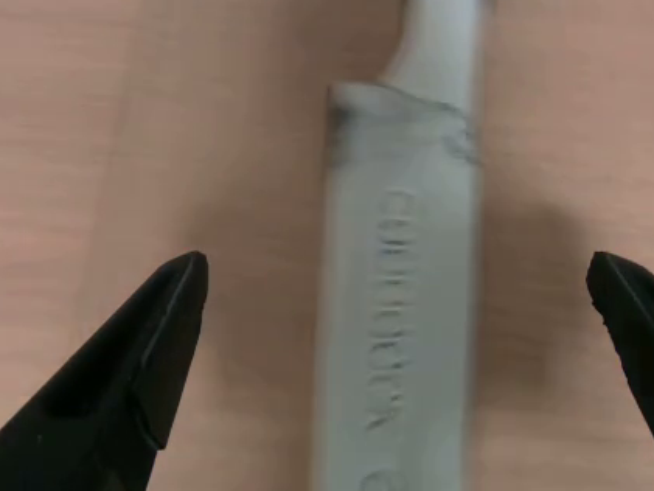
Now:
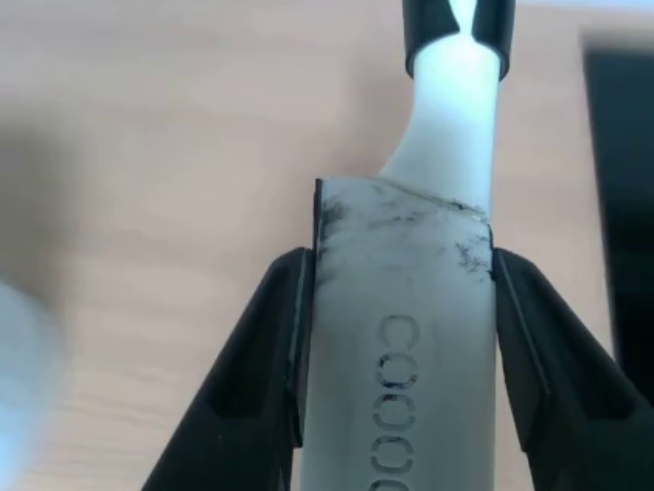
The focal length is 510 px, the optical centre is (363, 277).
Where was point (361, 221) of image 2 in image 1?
moved
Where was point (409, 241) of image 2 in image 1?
moved
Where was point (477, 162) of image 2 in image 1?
moved
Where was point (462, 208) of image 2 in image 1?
moved
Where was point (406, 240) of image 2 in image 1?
moved
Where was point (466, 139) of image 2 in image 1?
moved
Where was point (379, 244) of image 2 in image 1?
moved
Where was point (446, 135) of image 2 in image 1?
moved
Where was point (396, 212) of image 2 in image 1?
moved
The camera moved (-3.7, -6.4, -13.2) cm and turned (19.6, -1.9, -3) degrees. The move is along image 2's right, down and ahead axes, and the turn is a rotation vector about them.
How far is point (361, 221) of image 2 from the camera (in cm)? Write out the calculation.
Match in image 1: it moved, so can't triangulate
Estimated depth ≈ 12.8 cm
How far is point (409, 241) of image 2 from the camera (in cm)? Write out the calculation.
Match in image 1: it moved, so can't triangulate
Estimated depth ≈ 12.5 cm
